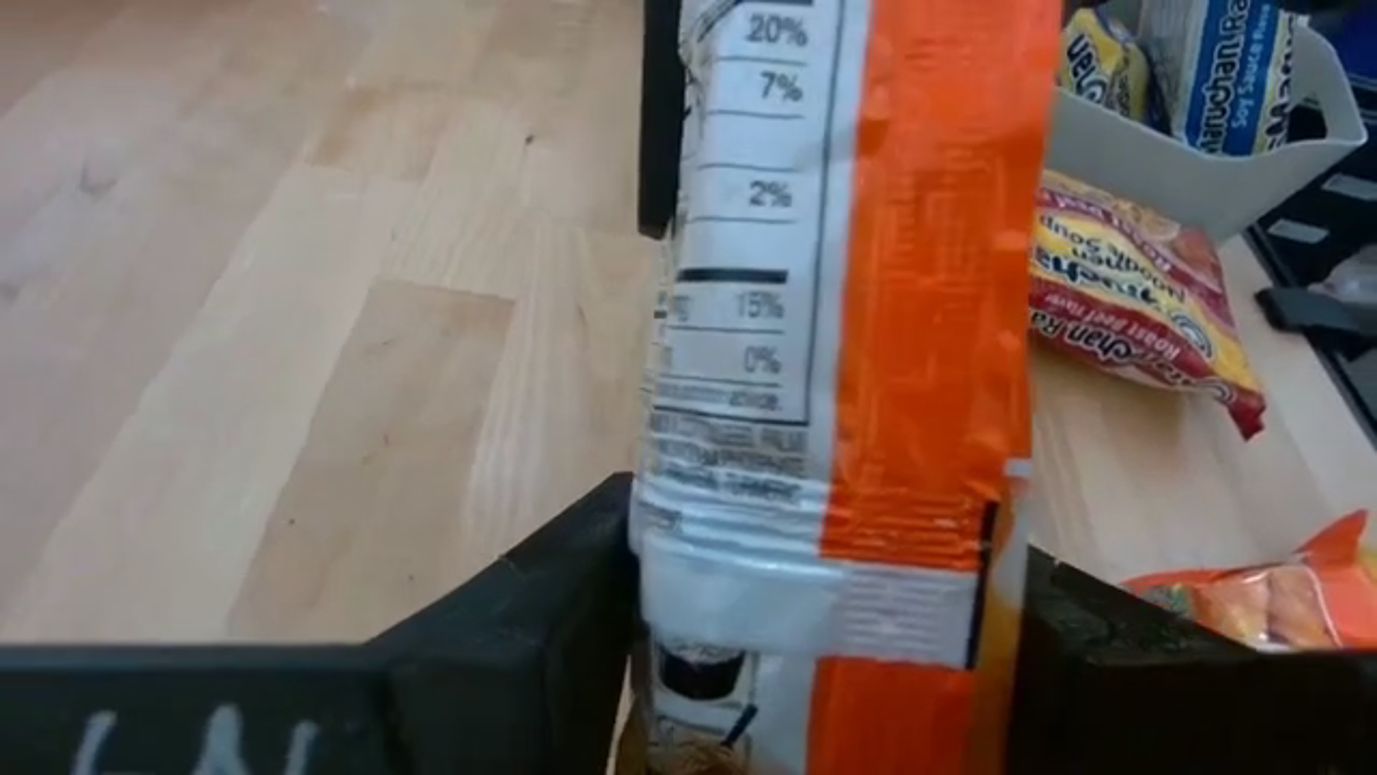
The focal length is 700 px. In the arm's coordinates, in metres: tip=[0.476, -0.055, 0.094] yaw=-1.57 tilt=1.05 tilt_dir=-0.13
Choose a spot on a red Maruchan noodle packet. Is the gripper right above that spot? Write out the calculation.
Red Maruchan noodle packet: pixel (1126, 300)
Spot straight below the gripper: (758, 515)
Error right in the picture ~ 0.166 m
Error up in the picture ~ 0.138 m
Picture right, in the arm's axes = (cos(yaw), sin(yaw)) = (cos(-1.57), sin(-1.57)) = (0.001, -1.000)
Picture up, in the arm's axes = (-sin(yaw), cos(yaw)) = (1.000, 0.001)
Move = error right * picture right + error up * picture up = 0.166 * (0.001, -1.000) + 0.138 * (1.000, 0.001) = (0.138, -0.166) m
Goal = tip + move = (0.476, -0.055) + (0.138, -0.166) = (0.614, -0.221) m
Distance to move = sqrt(0.138**2 + (-0.166)**2) = 0.216 m
Lined up (within 0.02 m)? 0.216 >= 0.02, so no
